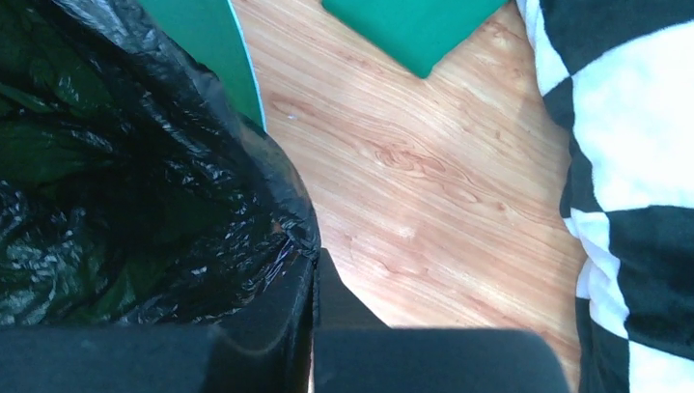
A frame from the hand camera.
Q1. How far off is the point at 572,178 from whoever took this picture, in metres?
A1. I'd say 0.444 metres.

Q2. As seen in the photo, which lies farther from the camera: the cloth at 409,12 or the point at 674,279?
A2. The cloth at 409,12, by depth.

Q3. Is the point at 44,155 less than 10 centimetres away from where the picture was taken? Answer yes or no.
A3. No.

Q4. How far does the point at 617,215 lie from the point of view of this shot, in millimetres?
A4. Roughly 396 millimetres from the viewpoint.

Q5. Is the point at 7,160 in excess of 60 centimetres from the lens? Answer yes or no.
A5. No.

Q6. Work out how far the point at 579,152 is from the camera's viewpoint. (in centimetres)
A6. 42.0 centimetres.

